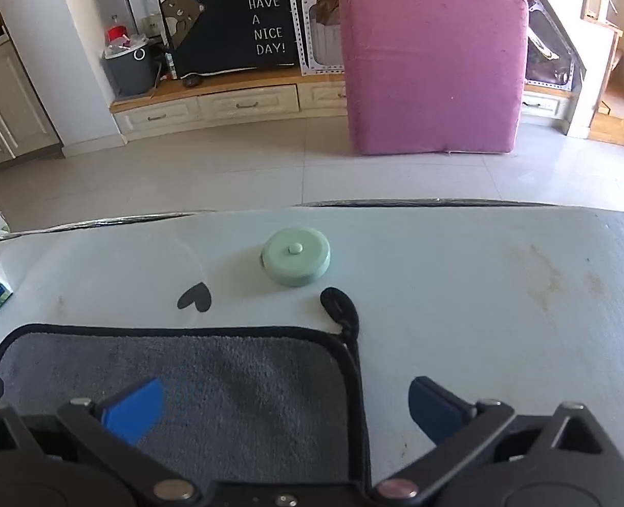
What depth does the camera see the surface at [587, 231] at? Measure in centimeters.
29.2 cm.
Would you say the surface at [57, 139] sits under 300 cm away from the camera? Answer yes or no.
Yes.
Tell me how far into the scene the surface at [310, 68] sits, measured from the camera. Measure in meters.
1.597 m.
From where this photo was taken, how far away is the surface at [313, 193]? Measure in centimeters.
145.4 cm.
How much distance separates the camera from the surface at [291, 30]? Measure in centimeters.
150.3 cm.
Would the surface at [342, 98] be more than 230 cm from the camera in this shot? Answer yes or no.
No.
